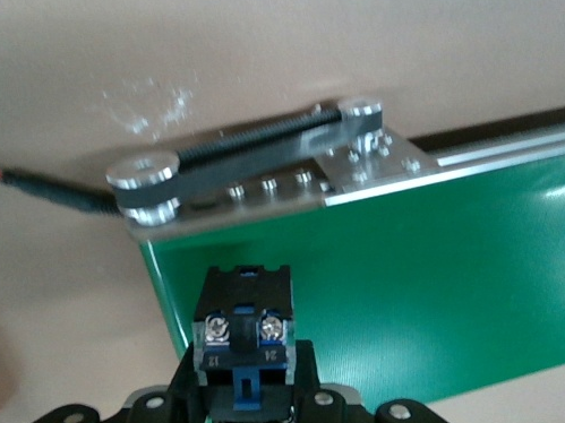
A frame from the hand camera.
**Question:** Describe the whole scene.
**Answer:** A conveyor with a green belt sits on a beige surface, with a metal plate, two pulleys and a black drive belt along its upper edge. In the foreground, a black and blue component with two screws is fixed between black gripper parts. A dark cable runs off to the left, and there is a whitish scuff on the surface near the top left.

**Question:** Depth check: which is nearer the camera, point (311, 42) or the point at (244, 339)?
**Answer:** point at (244, 339)

**Question:** Which has the lower depth value, point (373, 146) or the pulley bracket at (253, 167)?
**Answer:** pulley bracket at (253, 167)

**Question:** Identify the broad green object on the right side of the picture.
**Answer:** A conveyor belt

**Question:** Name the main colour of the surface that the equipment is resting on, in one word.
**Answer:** Beige

**Question:** need distance the pulley bracket at (253, 167) to point (503, 414)
Report lengths in inches.
**Answer:** 15.2

